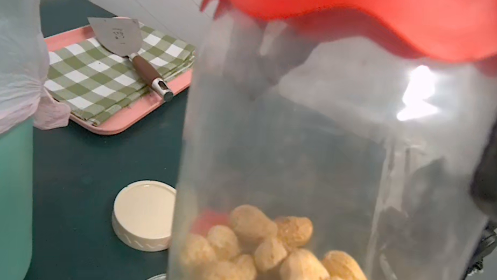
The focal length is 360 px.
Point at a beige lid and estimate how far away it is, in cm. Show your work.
Pixel: (143, 204)
Opposite edges: (138, 249), (147, 180)
Apparent size = √((147 - 138)² + (249 - 180)²) = 70 px
True size ≈ 7.8 cm
Distance from the camera = focal length × true size / apparent size = 360 × 7.8 / 70 = 40.1 cm
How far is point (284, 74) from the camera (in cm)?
6.0
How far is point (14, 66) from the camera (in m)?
0.181
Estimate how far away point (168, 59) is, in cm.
66.0
